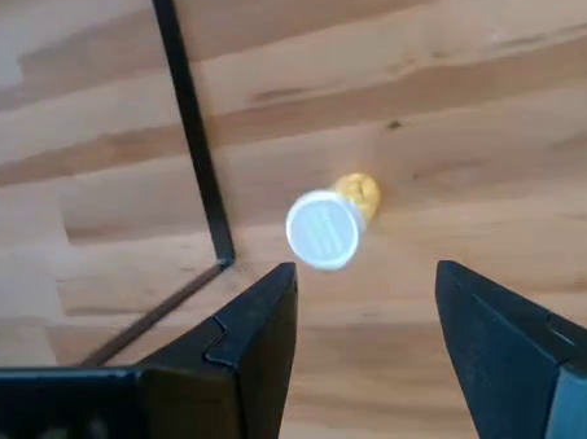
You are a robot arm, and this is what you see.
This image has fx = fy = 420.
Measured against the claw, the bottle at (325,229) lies left.
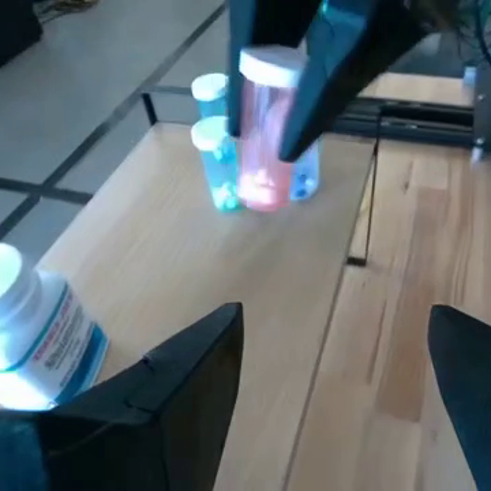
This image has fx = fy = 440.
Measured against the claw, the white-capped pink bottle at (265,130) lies left.
